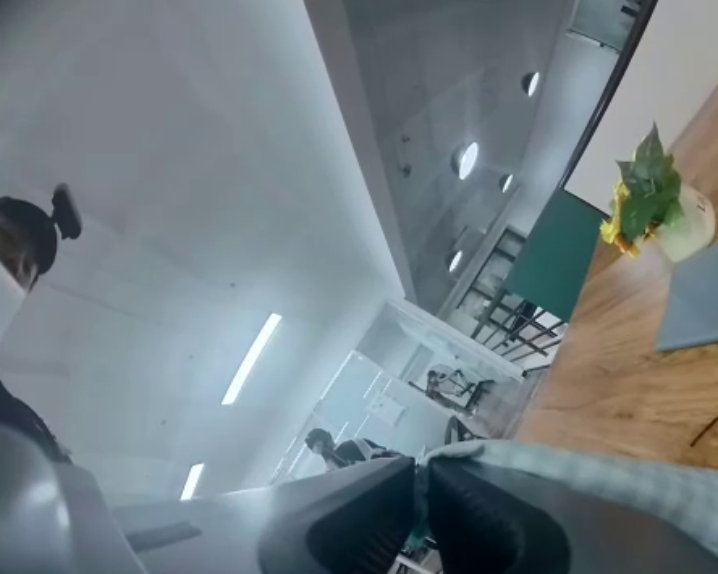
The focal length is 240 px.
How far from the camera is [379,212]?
7.049 ft

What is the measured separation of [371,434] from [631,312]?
3269 millimetres

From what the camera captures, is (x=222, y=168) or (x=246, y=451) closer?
(x=222, y=168)

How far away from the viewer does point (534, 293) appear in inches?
44.09

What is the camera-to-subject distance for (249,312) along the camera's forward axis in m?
3.15

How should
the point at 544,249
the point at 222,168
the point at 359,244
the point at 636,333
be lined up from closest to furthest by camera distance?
the point at 636,333 < the point at 544,249 < the point at 222,168 < the point at 359,244

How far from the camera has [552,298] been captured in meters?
1.04

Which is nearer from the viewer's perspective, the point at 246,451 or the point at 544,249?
the point at 544,249

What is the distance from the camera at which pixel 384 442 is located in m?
2.77

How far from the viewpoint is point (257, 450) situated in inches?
129.66

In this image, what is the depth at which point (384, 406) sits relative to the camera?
3.02 metres

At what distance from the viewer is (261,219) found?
2.87 meters

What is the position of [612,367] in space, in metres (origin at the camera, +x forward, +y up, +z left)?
(0.247, -0.117, -0.410)

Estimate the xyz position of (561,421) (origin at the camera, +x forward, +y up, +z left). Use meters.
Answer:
(0.307, -0.245, -0.374)

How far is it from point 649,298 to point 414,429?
3.12m

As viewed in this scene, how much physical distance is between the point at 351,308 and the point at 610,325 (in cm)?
343.9

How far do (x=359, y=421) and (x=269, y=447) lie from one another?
4.983 ft

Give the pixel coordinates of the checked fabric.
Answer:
(639,490)
